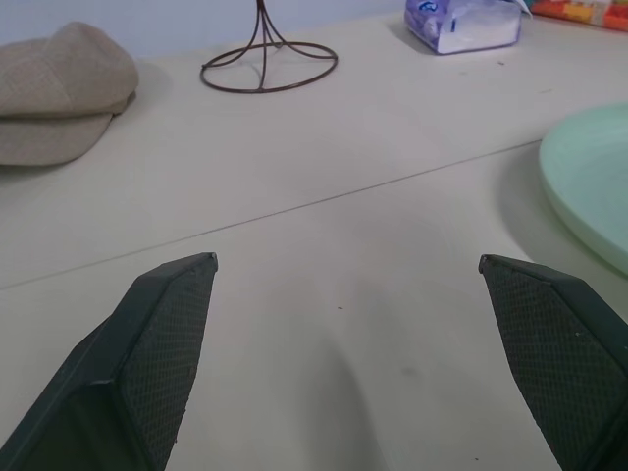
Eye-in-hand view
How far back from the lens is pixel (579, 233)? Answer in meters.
0.193 meters
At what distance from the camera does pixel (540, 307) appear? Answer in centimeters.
7.6 centimeters
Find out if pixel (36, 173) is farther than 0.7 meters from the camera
No
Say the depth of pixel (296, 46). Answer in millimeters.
512 millimeters
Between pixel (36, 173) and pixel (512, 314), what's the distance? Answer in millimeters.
373 millimeters
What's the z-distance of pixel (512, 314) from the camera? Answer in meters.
0.087 meters
